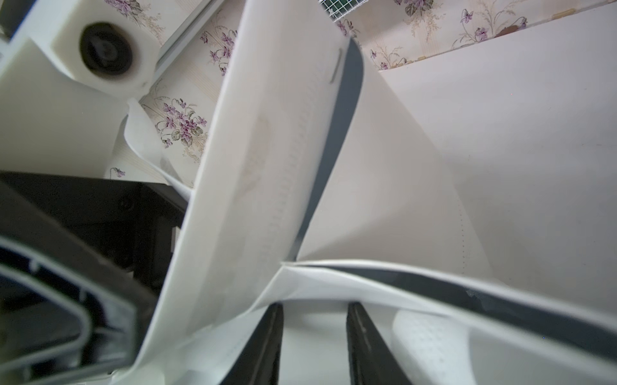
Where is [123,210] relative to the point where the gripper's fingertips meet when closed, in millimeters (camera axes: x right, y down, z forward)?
(-95, -42, 14)

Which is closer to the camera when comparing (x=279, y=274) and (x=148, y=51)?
(x=279, y=274)

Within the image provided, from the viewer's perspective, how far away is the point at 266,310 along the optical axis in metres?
0.087

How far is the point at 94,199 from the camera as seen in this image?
3.79 inches

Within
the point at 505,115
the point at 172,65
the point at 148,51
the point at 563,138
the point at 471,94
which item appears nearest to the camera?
the point at 148,51

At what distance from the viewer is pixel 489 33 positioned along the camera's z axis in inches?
17.22

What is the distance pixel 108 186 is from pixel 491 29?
64.0 cm

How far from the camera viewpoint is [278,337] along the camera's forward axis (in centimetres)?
8.5

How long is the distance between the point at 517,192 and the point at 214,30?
27.12 inches

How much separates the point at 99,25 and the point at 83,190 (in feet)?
0.205

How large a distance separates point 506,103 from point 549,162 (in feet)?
0.385

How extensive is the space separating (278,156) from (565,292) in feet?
0.967

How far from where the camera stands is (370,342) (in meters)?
0.071

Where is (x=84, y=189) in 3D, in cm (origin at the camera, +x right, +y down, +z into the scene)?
(-9.7, -0.1, 9.2)

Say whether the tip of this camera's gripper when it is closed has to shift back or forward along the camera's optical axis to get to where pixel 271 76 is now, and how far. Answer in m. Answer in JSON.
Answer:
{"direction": "back", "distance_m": 0.041}

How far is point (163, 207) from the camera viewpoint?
4.50 inches

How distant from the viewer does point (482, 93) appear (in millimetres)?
363

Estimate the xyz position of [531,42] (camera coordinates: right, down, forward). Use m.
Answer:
(0.365, -0.230, 0.356)

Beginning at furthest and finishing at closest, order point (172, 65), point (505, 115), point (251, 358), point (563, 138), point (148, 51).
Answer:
1. point (172, 65)
2. point (505, 115)
3. point (563, 138)
4. point (148, 51)
5. point (251, 358)

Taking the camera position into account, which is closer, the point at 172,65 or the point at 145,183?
the point at 145,183

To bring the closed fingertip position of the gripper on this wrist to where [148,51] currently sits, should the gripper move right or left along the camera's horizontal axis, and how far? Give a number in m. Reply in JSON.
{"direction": "left", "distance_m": 0.077}

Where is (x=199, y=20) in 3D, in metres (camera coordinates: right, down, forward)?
(-0.259, -0.369, 0.499)

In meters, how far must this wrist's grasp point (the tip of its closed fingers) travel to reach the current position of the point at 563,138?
0.361

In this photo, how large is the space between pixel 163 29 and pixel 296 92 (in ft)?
2.063

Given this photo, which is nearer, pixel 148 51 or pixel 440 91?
pixel 148 51

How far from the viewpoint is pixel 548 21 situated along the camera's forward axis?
0.377 m

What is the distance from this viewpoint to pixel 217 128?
0.049 metres
